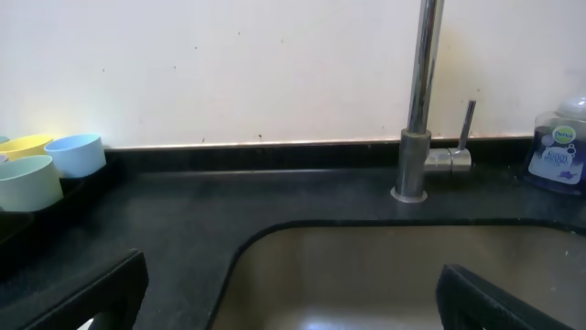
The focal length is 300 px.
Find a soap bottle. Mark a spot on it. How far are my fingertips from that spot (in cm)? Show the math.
Where the fingertips would meet: at (292, 274), depth ≈ 9.7 cm
Soap bottle: at (556, 159), depth ≈ 41.5 cm
Forward = object depth - fingertip depth = 41.5 - 9.7 = 31.8 cm
Right of the fingertips ≈ 36.9 cm
Down from the fingertips ≈ -4.7 cm
Total distance = √(forward² + right² + down²) = √(31.8² + 36.9² + (-4.7)²) = 48.9 cm
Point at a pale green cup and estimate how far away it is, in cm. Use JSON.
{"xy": [31, 192], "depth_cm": 37.8}
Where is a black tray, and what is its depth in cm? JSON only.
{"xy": [31, 229], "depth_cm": 35.2}
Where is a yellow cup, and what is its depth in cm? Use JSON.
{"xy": [23, 147], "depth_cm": 48.7}
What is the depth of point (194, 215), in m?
0.413
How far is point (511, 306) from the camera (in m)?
0.068
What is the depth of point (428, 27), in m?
0.338
